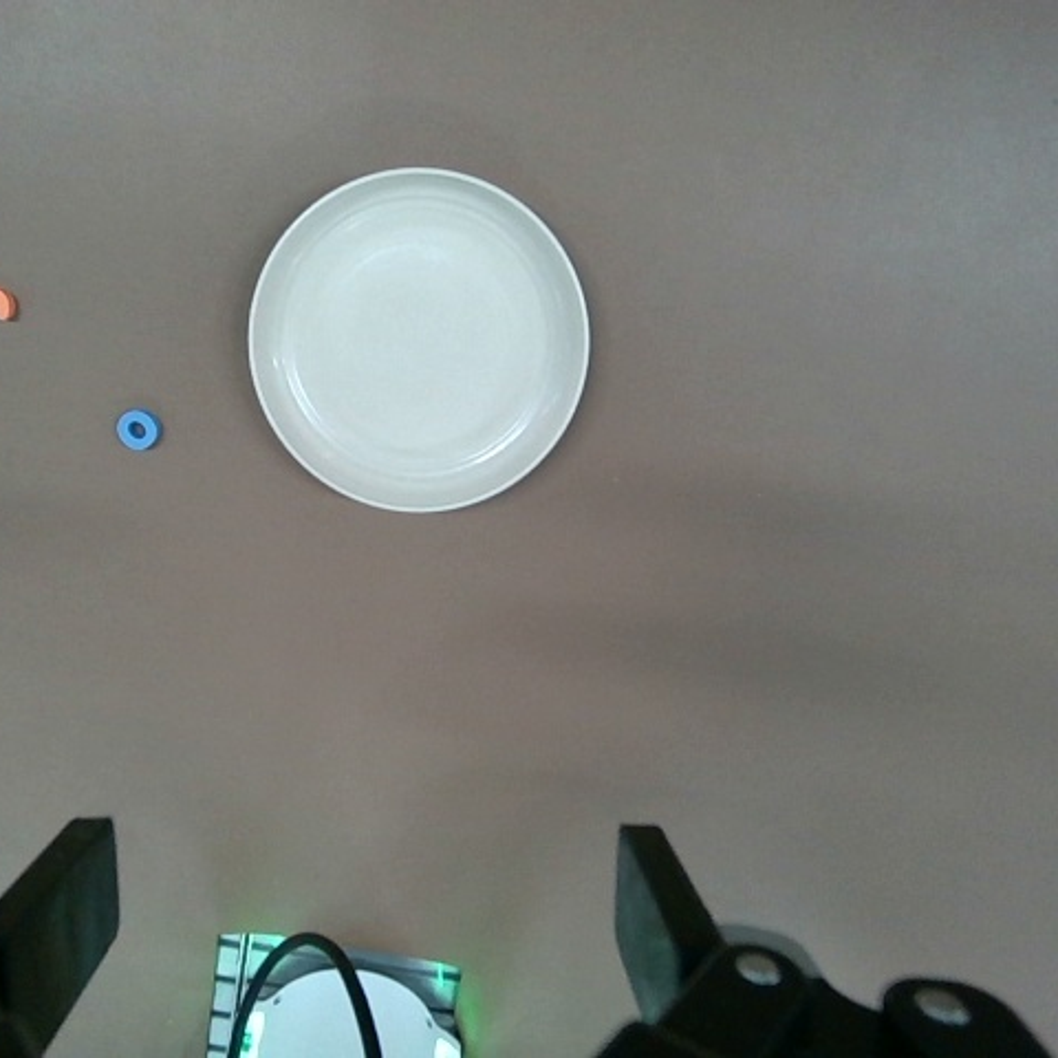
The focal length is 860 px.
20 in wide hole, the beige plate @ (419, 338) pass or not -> Yes.
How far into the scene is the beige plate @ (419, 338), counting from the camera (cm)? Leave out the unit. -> 51.6
